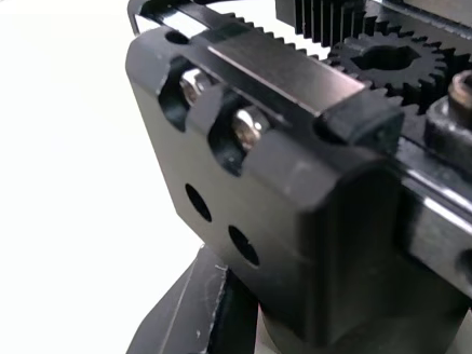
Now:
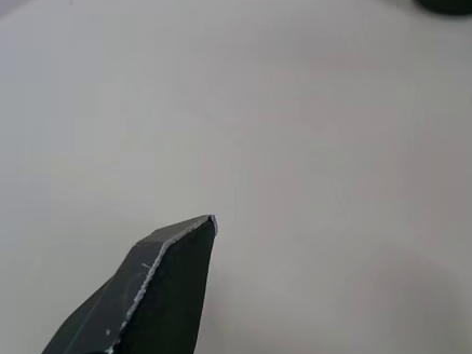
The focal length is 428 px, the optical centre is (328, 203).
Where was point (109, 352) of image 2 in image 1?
on the gripper
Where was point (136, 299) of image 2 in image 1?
on the gripper
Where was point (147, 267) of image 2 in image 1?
on the gripper
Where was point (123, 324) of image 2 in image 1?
on the gripper
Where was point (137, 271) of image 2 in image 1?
on the gripper
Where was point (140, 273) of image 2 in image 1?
on the gripper
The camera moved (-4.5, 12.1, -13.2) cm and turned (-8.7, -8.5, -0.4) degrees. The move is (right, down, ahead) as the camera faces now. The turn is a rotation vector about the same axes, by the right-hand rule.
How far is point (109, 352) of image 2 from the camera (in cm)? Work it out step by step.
In image 1: it moves with the camera, so can't triangulate
Depth by eye ~ 5.7 cm
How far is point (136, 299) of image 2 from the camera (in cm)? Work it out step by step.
In image 1: it moves with the camera, so can't triangulate
Depth by eye ~ 6.3 cm
